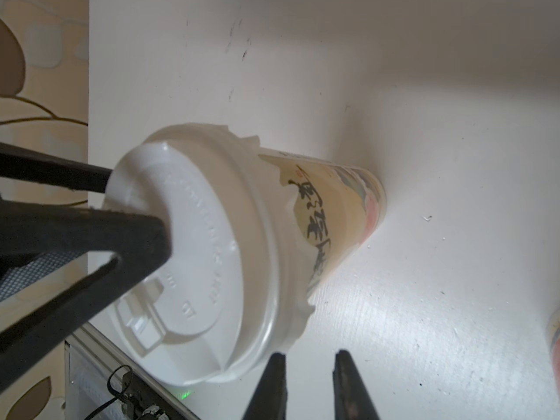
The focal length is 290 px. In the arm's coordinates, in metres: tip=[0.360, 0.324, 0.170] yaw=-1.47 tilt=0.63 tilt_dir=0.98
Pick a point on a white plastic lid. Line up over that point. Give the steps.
White plastic lid: pixel (196, 241)
Spot straight below the gripper: (404, 257)
Gap right in the picture ≈ -0.039 m
Gap up in the picture ≈ 0.036 m
Picture right, in the arm's axes = (cos(yaw), sin(yaw)) = (cos(-1.47), sin(-1.47)) = (0.101, -0.995)
Picture up, in the arm's axes = (-sin(yaw), cos(yaw)) = (0.995, 0.101)
Move = gap right × picture right + gap up × picture up = -0.039 × (0.101, -0.995) + 0.036 × (0.995, 0.101) = (0.032, 0.042) m
Goal = tip + move = (0.360, 0.324) + (0.032, 0.042) = (0.392, 0.366) m
Distance to move = √(0.032² + 0.042²) = 0.053 m
Lined up before the move (within 0.02 m)? 0.053 ≥ 0.02, so no
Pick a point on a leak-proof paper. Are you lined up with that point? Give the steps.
Leak-proof paper: pixel (296, 300)
Spot straight below the gripper: (404, 257)
Gap right in the picture ≈ -0.008 m
Gap up in the picture ≈ 0.017 m, ignoring height (the point only appears below the landing spot because of the viewpoint)
Picture right, in the arm's axes = (cos(yaw), sin(yaw)) = (cos(-1.47), sin(-1.47)) = (0.101, -0.995)
Picture up, in the arm's axes = (-sin(yaw), cos(yaw)) = (0.995, 0.101)
Move = gap right × picture right + gap up × picture up = -0.008 × (0.101, -0.995) + 0.017 × (0.995, 0.101) = (0.016, 0.010) m
Goal = tip + move = (0.360, 0.324) + (0.016, 0.010) = (0.376, 0.334) m
Distance to move = √(0.016² + 0.010²) = 0.019 m
Lined up (within 0.02 m)? 0.019 < 0.02, so yes
